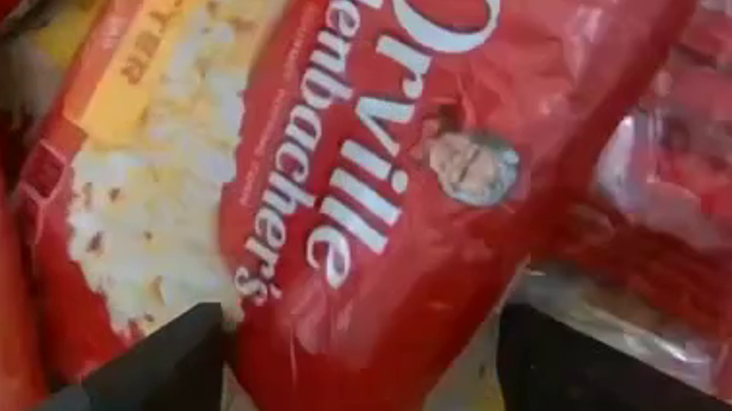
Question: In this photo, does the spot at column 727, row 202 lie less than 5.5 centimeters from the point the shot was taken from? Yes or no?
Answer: no

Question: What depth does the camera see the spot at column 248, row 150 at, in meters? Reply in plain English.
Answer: In this image, the depth of the spot at column 248, row 150 is roughly 0.098 meters.

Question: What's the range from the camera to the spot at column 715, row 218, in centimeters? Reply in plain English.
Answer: The distance from the camera to the spot at column 715, row 218 is 9.7 centimeters.

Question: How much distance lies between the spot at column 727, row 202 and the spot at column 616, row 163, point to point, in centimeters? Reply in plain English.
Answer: The segment joining the spot at column 727, row 202 and the spot at column 616, row 163 has a length of 1.6 centimeters.

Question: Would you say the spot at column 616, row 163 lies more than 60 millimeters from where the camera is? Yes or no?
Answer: yes

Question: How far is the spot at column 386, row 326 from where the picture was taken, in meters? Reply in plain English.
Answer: From where the picture was taken, the spot at column 386, row 326 is about 0.089 meters away.

